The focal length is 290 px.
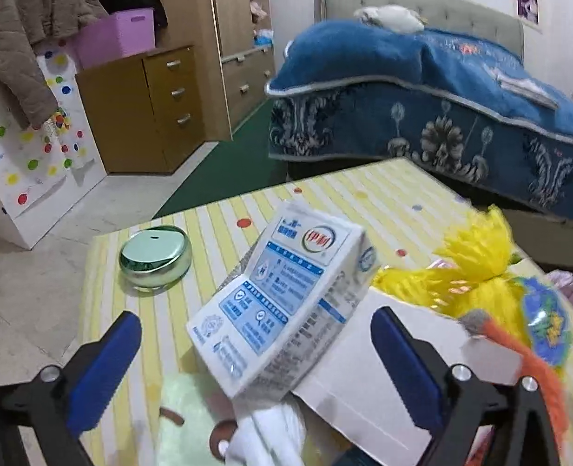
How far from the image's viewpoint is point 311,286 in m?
0.134

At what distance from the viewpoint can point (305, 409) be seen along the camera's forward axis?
0.493 feet

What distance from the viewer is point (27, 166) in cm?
79.6

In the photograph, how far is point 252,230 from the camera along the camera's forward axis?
11.11 inches

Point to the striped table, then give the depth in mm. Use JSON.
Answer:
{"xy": [387, 196], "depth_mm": 325}

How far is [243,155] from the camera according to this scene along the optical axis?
134.4 centimetres

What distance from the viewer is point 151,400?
0.151m

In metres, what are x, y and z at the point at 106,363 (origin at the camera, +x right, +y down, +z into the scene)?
(-0.057, 0.043, 0.072)

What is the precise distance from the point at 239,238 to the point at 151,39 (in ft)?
4.276

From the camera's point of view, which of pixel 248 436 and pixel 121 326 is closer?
pixel 121 326

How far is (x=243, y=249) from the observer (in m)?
0.263

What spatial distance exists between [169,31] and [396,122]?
1301 millimetres

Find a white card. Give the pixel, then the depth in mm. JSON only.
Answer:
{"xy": [354, 395], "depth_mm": 130}

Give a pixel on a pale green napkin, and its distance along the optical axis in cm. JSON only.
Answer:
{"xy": [187, 433], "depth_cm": 12.8}

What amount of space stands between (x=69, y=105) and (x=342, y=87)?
126.6 centimetres

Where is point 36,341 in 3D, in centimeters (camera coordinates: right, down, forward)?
(-75.7, 33.8, 57.8)

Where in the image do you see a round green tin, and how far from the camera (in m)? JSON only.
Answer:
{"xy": [154, 260], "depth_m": 0.219}

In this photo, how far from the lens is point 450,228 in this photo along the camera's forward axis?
0.913 ft

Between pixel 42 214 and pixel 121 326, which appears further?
pixel 42 214

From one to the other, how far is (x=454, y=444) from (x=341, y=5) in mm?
2492

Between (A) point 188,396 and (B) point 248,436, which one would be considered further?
(A) point 188,396
